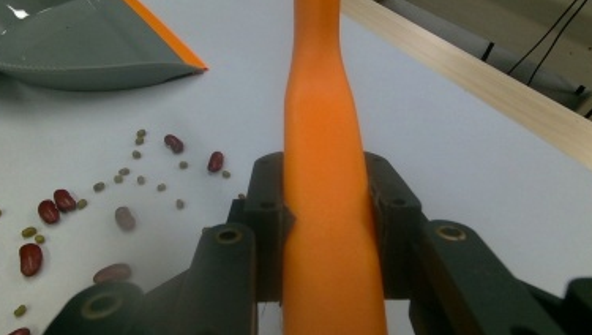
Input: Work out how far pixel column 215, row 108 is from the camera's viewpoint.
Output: Close to 25.0 centimeters.
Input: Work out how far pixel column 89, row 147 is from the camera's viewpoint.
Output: Close to 21.3 centimeters.
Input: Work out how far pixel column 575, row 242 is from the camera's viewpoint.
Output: Close to 20.8 centimeters.
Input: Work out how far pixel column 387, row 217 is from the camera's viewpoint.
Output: Close to 7.4 centimeters.
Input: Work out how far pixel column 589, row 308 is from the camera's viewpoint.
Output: Close to 5.4 centimeters.
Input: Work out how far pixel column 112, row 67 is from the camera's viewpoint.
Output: Close to 22.8 centimeters.
